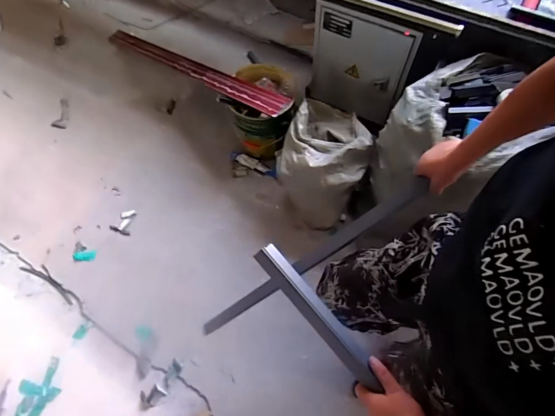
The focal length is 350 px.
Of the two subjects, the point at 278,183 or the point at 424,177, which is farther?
the point at 278,183

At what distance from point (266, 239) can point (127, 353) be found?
0.731m

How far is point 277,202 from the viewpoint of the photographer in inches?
63.90

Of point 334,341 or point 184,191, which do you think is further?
point 184,191

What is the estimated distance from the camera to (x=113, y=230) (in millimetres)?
1625

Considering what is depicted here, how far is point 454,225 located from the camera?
1.728 ft

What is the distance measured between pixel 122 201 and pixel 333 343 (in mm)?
1409

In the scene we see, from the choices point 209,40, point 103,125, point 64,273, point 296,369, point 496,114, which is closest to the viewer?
point 496,114

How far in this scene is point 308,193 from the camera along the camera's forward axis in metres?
1.545

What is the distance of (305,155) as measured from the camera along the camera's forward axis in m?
1.293

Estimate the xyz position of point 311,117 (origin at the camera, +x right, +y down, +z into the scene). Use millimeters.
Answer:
(138, -370, 1430)

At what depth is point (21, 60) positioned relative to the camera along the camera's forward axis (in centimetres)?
219.5

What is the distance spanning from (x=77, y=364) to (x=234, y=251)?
758 millimetres

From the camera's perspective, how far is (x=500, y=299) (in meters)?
0.273

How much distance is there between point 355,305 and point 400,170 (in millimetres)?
480

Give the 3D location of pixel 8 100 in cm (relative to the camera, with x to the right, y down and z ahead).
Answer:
(-160.4, -64.3, 207.8)

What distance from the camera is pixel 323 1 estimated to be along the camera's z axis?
1.260 m

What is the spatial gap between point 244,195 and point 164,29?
1.234 m

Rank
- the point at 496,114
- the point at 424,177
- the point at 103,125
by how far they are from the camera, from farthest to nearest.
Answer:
the point at 103,125 > the point at 424,177 > the point at 496,114

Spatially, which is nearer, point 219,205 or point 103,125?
point 219,205

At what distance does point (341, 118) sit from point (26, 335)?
1563mm

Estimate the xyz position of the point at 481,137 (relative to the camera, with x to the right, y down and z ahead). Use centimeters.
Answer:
(33.2, -11.5, 56.9)

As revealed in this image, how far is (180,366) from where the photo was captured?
4.429 feet
